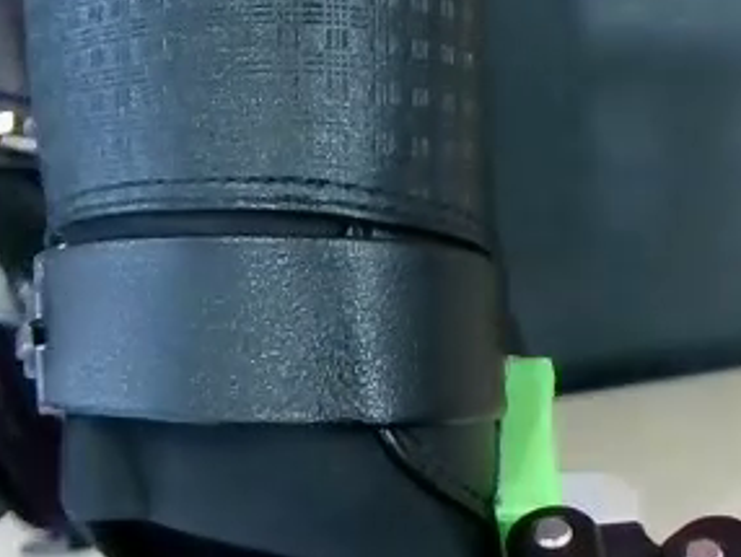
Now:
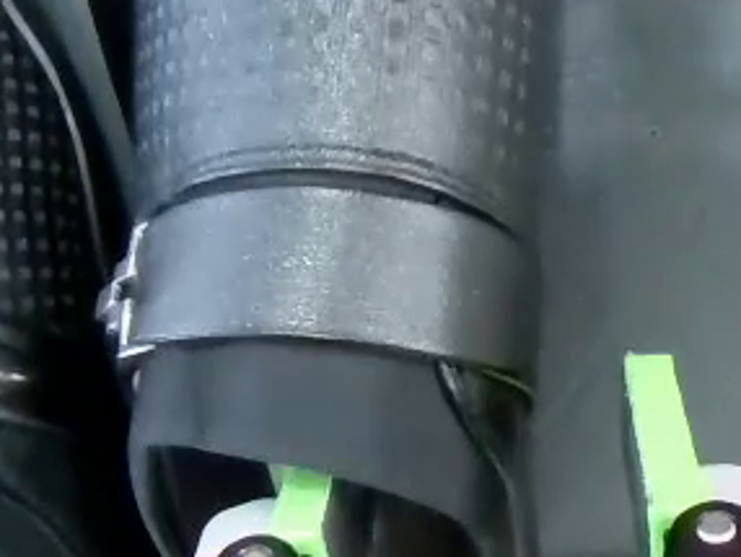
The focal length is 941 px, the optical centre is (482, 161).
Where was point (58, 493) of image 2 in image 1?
hidden
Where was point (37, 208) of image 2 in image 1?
hidden
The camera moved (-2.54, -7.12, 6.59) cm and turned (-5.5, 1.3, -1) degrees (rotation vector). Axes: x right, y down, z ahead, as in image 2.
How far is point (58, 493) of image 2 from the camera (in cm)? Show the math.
Same point in image 1: hidden, so can't triangulate
Depth by eye ≈ 17.4 cm
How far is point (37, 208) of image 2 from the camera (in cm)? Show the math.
Same point in image 1: hidden, so can't triangulate
Depth by eye ≈ 19.2 cm
